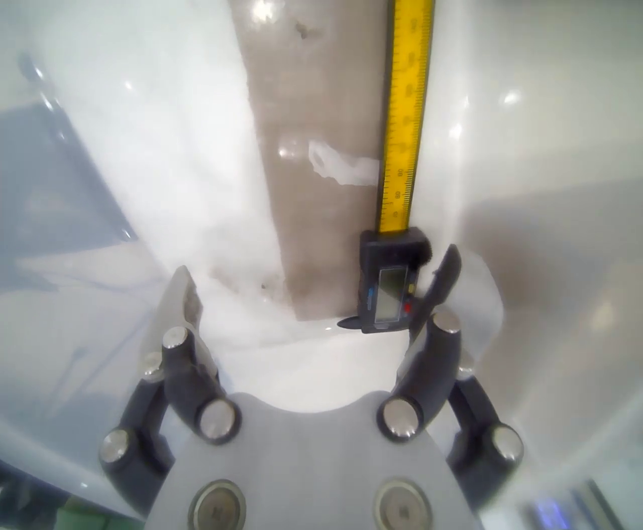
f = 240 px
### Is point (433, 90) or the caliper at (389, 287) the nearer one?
point (433, 90)

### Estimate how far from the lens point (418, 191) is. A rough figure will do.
115 millimetres

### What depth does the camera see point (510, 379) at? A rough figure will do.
178 millimetres

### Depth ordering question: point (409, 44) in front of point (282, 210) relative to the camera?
yes

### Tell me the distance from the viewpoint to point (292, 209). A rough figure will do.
122 millimetres

